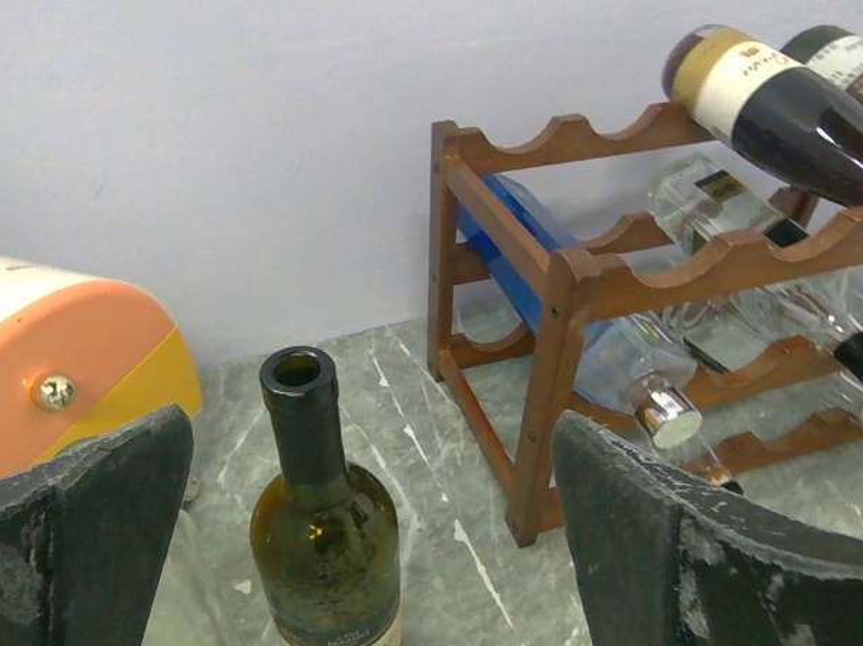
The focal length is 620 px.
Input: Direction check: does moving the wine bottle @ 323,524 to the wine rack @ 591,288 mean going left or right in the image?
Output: right
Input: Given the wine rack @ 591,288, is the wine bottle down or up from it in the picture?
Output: down
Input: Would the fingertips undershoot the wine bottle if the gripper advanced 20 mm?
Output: yes
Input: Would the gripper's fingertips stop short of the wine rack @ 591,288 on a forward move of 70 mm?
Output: yes
